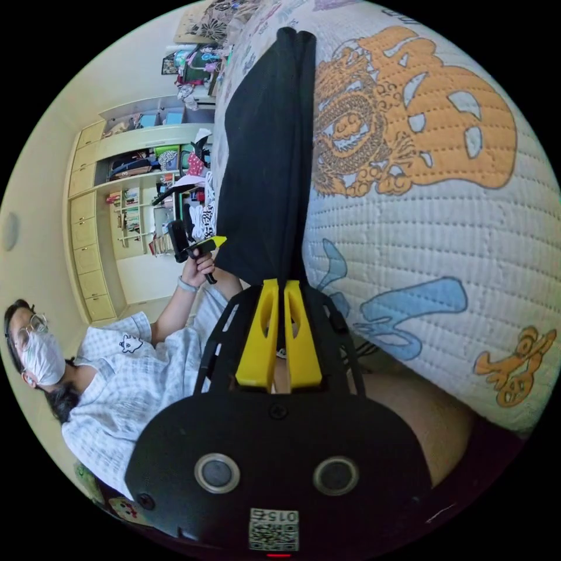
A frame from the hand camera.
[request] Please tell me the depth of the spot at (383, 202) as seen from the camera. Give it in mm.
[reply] around 82 mm
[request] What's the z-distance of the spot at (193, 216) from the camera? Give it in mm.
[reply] around 752 mm
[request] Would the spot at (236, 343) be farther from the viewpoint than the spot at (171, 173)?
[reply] no
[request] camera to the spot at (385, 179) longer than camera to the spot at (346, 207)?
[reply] no
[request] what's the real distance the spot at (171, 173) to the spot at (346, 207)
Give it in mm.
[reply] around 2831 mm
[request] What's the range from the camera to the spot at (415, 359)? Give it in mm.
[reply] around 79 mm
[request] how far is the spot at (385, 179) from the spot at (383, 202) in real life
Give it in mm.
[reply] around 15 mm
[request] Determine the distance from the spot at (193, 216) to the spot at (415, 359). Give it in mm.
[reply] around 963 mm
